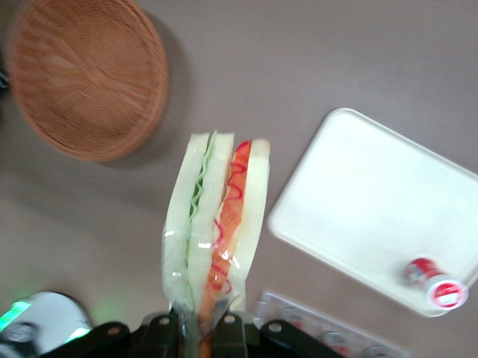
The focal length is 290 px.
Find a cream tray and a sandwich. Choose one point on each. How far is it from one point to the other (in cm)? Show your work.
Cream tray: pixel (365, 194), depth ≈ 51.5 cm
Sandwich: pixel (216, 224), depth ≈ 13.2 cm
Difference in the image plane ≈ 23.3 cm
Depth difference = 51.5 - 13.2 = 38.3 cm
Distance = √(difference in the image plane² + depth difference²) = √(23.3² + 38.3²) = 44.8 cm
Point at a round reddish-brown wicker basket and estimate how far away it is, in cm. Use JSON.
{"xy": [87, 74], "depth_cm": 53.0}
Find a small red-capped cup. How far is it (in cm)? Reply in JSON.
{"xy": [441, 287], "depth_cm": 44.3}
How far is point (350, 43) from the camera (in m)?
0.478
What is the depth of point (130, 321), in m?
0.632
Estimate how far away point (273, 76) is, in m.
0.503
